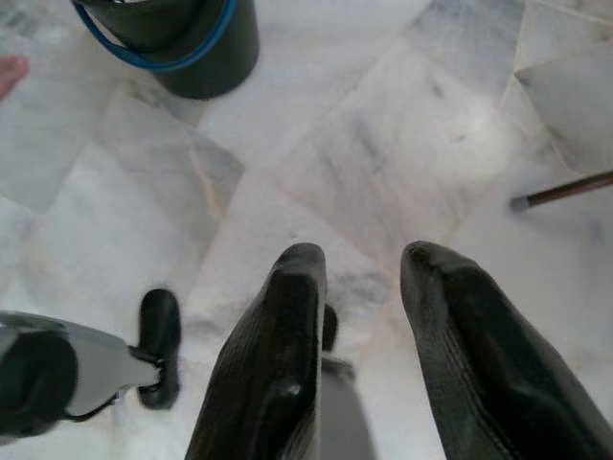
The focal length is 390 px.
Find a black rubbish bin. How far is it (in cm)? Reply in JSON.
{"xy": [198, 45], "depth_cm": 56.9}
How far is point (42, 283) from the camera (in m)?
0.715
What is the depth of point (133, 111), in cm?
74.6
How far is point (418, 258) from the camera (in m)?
0.090
